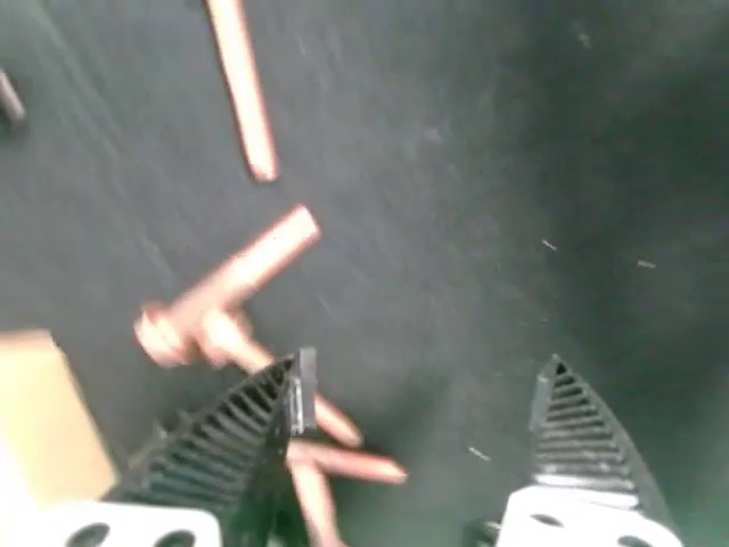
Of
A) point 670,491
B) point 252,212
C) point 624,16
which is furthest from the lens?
point 670,491

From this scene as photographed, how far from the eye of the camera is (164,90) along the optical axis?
155 millimetres

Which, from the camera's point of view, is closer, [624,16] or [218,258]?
[624,16]

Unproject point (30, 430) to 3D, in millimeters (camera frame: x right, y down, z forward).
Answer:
(-119, 61, 191)

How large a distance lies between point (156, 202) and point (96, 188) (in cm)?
2.0

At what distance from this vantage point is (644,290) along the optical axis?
174mm

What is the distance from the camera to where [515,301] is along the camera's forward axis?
0.179 m

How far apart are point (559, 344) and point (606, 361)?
0.061 ft

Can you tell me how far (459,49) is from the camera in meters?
0.147

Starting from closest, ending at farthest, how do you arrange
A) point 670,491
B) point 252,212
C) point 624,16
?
point 624,16 → point 252,212 → point 670,491

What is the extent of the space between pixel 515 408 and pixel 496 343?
0.101 ft

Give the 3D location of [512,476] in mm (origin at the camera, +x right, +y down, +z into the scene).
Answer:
(65, 86, 212)

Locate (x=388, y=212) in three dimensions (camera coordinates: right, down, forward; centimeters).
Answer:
(1.2, -1.7, 16.9)

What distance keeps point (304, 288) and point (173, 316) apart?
5.0 centimetres

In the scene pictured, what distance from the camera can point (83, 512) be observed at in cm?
7.2

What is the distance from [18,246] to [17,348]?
0.139ft

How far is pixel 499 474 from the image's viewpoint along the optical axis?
0.212m

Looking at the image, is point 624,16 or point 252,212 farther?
point 252,212

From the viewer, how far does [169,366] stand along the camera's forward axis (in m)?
0.199

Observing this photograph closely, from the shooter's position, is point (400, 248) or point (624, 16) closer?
point (624, 16)

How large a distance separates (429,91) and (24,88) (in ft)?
0.400

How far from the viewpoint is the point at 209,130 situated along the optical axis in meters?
0.159

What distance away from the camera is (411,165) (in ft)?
0.530
